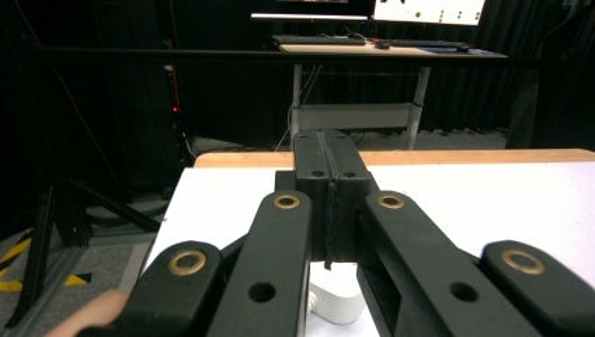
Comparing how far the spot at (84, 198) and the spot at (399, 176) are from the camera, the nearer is the spot at (399, 176).
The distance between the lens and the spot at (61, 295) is 3 feet.
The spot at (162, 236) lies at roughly 1 foot from the camera.
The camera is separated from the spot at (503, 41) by 8 feet.
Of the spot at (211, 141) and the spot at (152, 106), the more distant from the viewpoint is the spot at (211, 141).
